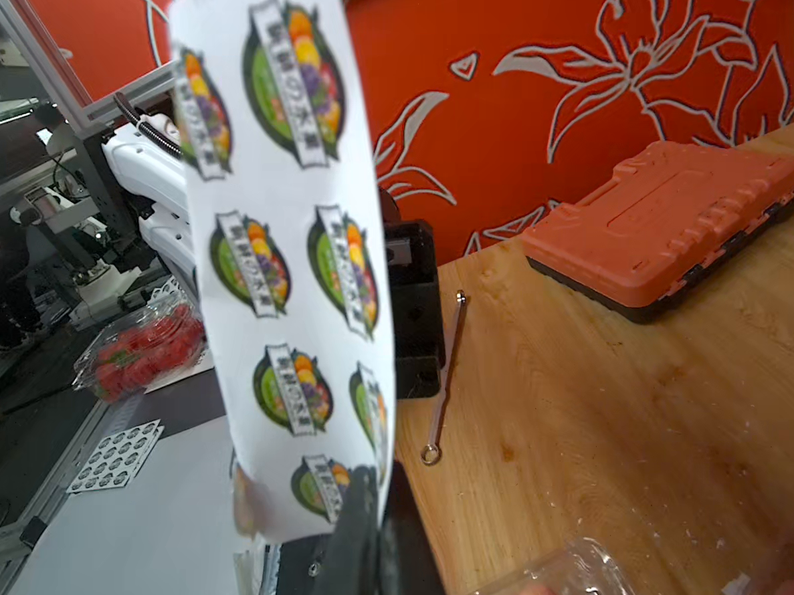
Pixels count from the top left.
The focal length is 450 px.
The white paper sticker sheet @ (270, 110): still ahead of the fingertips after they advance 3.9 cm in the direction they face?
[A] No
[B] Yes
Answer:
A
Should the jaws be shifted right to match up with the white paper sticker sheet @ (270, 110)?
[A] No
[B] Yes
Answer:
A
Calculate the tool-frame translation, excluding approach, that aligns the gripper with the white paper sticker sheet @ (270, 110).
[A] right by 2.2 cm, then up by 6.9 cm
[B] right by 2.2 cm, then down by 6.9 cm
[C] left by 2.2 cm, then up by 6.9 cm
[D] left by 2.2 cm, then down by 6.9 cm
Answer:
C
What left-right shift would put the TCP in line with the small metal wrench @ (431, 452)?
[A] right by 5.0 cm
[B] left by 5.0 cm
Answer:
A
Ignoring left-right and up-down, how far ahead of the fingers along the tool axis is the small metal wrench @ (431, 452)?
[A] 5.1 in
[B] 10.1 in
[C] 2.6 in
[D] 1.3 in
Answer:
B
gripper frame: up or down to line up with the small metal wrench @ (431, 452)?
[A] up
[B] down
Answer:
B
